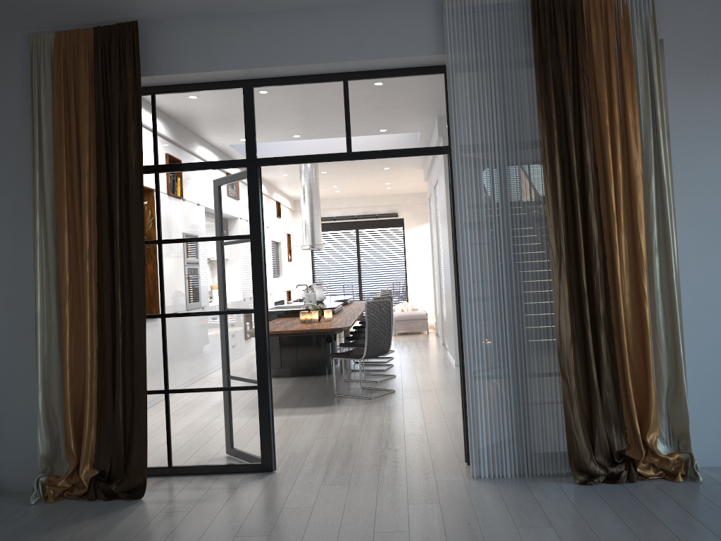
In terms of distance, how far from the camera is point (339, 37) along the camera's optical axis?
4.08 metres

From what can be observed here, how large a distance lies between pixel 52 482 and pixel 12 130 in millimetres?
2324

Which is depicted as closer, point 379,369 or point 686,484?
point 686,484

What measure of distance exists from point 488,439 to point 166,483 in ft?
6.99

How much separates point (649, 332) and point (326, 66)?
2.64 metres

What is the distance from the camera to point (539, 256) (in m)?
3.95

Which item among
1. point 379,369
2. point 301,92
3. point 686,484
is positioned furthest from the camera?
point 379,369

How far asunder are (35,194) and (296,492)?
254 centimetres

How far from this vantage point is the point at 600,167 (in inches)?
153

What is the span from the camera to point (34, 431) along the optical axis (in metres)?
4.14

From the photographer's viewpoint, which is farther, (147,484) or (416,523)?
(147,484)

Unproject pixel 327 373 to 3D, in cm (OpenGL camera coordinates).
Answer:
(-44, -157, -819)

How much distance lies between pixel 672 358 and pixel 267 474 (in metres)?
2.70

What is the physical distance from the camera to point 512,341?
12.9 feet

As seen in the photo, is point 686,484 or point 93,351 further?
point 93,351

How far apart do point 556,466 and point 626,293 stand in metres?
1.16

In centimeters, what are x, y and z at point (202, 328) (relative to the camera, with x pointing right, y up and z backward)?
(-109, -51, -431)

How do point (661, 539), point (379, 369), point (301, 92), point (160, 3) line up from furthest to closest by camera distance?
point (379, 369)
point (301, 92)
point (160, 3)
point (661, 539)

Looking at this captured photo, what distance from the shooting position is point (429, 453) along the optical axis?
449 cm

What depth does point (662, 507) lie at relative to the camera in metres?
3.30

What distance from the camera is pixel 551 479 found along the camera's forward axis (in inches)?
150

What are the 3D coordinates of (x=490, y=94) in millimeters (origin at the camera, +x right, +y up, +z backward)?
(831, 1023, -3991)

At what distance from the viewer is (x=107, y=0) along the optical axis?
3.83m
